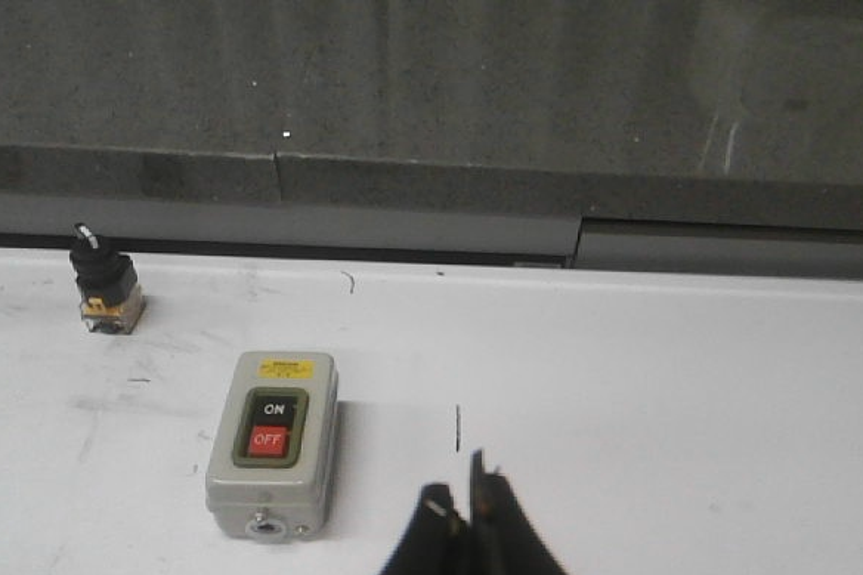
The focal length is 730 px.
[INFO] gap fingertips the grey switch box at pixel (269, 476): 26.4 cm
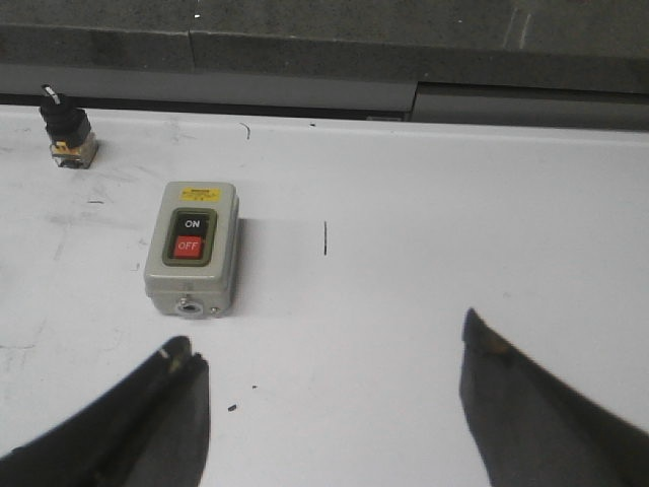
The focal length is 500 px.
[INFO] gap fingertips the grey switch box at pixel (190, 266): 24.8 cm
